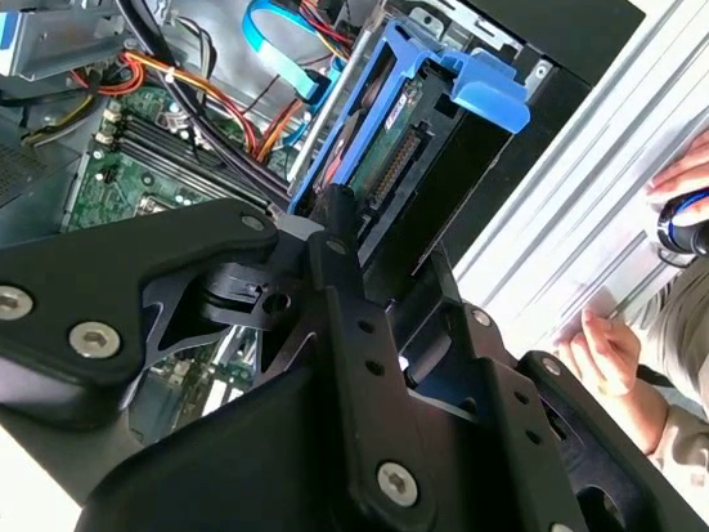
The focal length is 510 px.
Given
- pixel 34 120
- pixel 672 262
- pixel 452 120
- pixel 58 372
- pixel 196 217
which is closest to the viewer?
pixel 58 372

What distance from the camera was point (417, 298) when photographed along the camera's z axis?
139mm

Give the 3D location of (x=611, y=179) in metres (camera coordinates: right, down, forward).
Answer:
(0.222, -0.075, 0.443)

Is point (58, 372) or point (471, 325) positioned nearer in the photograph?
point (58, 372)

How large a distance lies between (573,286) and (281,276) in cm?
44.8

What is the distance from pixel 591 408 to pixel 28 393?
0.104 metres

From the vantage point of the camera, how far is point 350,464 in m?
0.064

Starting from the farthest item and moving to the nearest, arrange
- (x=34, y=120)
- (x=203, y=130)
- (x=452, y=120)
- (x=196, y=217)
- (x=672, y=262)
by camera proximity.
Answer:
(x=672, y=262) → (x=34, y=120) → (x=203, y=130) → (x=452, y=120) → (x=196, y=217)

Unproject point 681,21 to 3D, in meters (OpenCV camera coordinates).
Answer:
(0.245, -0.184, 0.385)

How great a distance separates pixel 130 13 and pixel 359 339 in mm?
274

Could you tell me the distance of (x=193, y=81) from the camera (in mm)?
309

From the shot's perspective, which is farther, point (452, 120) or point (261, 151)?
point (261, 151)

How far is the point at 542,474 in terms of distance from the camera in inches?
3.07

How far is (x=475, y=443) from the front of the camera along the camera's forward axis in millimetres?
88

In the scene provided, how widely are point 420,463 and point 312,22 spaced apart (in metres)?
0.261

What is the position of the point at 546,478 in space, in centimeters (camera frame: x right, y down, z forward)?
(2.9, 3.2, 7.8)

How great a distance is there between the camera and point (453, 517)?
72mm

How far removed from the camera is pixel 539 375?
11.5 centimetres

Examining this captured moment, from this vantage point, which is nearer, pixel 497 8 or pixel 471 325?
pixel 471 325

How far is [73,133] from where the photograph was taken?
417 millimetres

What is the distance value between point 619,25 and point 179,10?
0.996ft

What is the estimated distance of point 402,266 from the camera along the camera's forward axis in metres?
0.141

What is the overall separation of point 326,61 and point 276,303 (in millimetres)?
326
